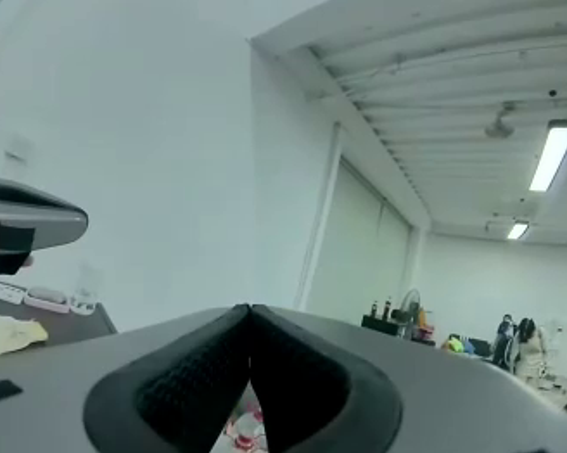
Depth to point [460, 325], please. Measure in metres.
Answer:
4.442 m
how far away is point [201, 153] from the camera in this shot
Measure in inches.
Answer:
49.4 in
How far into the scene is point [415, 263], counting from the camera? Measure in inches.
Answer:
190.0 in
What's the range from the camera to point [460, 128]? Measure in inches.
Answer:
81.0 in
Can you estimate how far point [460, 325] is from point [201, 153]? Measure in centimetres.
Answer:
543.4 cm
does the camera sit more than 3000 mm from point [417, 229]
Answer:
yes
